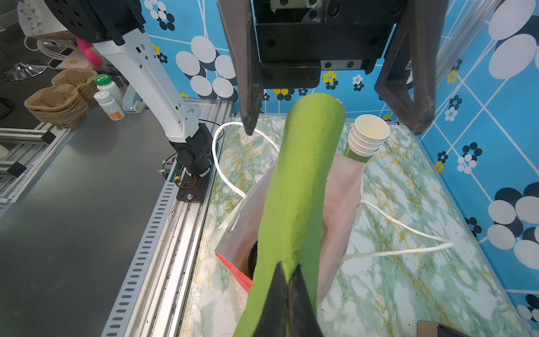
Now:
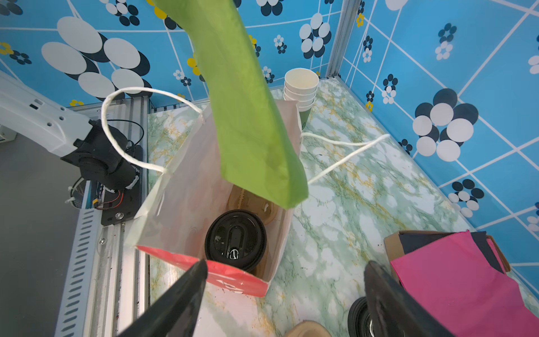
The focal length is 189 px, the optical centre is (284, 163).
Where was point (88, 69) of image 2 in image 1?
[199, 73]
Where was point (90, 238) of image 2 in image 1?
[166, 206]
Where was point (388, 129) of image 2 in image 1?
[455, 199]
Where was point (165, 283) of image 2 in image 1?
[207, 267]
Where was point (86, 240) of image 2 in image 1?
[163, 206]
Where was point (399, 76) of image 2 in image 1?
[485, 149]
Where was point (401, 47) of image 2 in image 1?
[496, 119]
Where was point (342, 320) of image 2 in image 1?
out of view
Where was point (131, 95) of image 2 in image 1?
[221, 98]
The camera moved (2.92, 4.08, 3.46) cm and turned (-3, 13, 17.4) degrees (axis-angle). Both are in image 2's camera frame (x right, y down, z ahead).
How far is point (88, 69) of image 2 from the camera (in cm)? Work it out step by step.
Match in image 1: (199, 73)
Lens distortion: small, but non-square pixels can throw off triangulation
Depth by eye ~ 52.5 cm
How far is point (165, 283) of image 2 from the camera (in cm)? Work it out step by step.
Match in image 1: (207, 267)
Lens distortion: small, but non-square pixels can throw off triangulation
Depth by eye ~ 35.2 cm
